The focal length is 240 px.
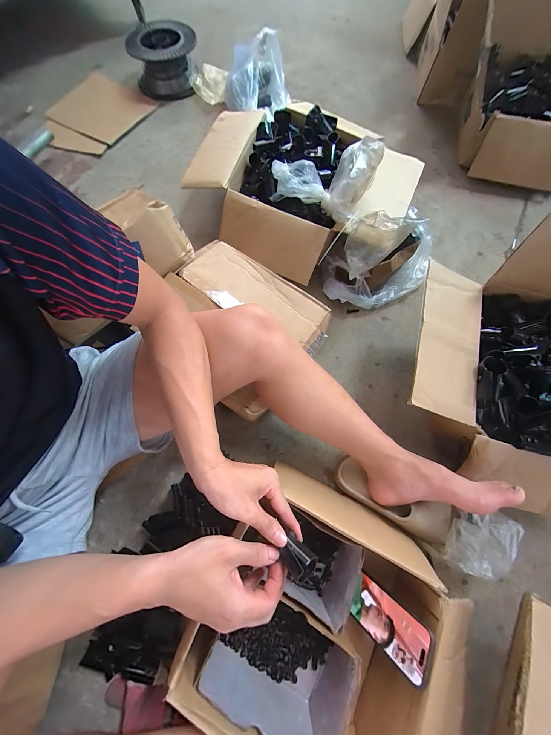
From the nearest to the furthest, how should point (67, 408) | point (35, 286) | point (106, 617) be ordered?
point (35, 286)
point (106, 617)
point (67, 408)

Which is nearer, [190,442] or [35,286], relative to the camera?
[35,286]

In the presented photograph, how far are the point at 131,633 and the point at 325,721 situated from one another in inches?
13.69

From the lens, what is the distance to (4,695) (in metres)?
0.36

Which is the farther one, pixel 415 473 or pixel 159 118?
pixel 159 118

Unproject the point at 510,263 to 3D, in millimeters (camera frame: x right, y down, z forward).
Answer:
(457, -202, 472)

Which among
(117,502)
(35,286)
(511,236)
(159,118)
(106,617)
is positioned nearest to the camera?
(35,286)

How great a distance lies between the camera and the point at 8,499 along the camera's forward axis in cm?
30.7

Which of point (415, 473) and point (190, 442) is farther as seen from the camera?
point (415, 473)

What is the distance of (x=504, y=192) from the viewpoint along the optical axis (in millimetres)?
752

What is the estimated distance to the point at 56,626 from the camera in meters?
0.23

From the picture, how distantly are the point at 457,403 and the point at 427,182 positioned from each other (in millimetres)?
764

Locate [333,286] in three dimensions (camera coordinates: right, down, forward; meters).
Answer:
(0.152, -0.212, 0.634)

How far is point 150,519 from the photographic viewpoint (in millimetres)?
481

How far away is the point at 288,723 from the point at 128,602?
1.197 feet

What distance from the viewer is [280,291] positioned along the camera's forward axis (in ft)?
1.72

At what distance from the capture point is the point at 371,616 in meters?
0.41

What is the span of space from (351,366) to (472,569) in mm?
418

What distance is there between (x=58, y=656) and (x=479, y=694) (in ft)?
2.43

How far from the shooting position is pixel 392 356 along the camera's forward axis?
612mm

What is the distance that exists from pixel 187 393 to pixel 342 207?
0.51 meters

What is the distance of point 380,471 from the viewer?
1.500ft

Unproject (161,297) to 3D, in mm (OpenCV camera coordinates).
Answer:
(-148, -91, 316)
